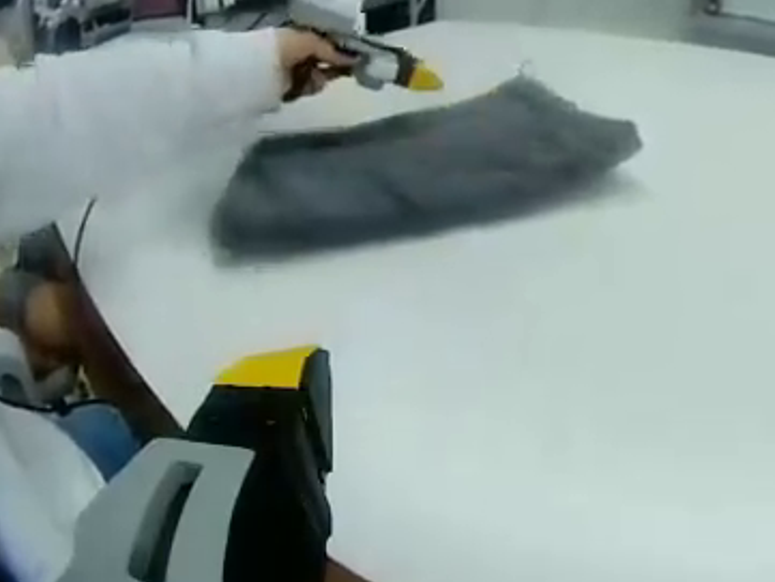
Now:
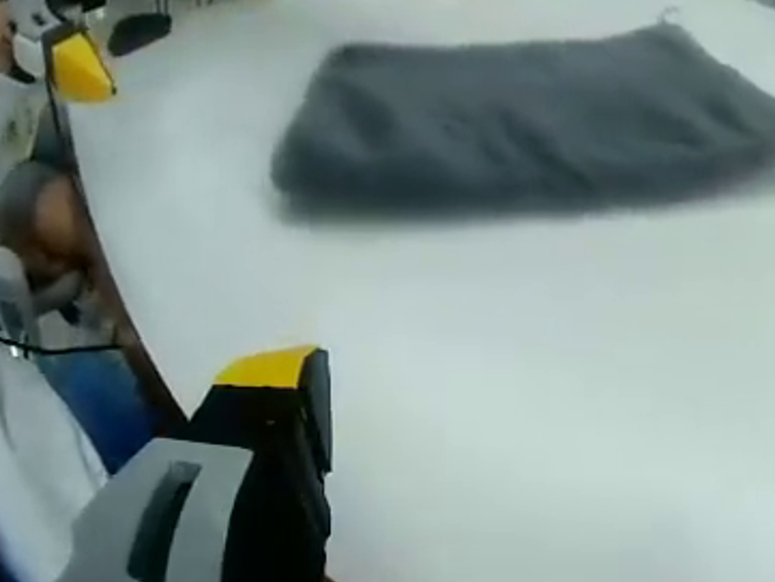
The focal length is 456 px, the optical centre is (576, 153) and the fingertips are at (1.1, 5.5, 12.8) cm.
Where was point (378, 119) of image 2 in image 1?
[294, 187]
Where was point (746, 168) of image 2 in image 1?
[565, 181]
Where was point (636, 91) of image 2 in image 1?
[487, 136]
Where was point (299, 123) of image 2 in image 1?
[232, 199]
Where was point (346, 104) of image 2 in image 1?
[268, 180]
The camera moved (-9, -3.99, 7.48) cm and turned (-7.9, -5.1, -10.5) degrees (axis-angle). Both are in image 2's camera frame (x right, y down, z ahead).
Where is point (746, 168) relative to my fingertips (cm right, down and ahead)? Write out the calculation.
Same point in image 1: (565, 181)
Lens distortion: small
With the camera's turn undone = (565, 181) rotated by (7.9, 5.1, 10.5) degrees = (606, 120)
Parallax in x = 606 - 746 = -140 px
Pixels from centre = 606 - 576 = 30 px
Depth = (focal length × move right - pixels from centre × move ahead) / parallax = (456 × (-9) - 30 × 7.48) / (-140) = (-4104 - 224.4) / (-140) = -4328.4 / (-140) = 30.9 cm
Right of the camera ≈ 12.1 cm
Down from the camera ≈ 1.0 cm
Offset = (right, down, depth) - fingertips = (12.1, 1.0, 30.9) - (1.1, 5.5, 12.8) = (11.0, -4.5, 18.1) cm
Would the fingertips close on that exact spot? no
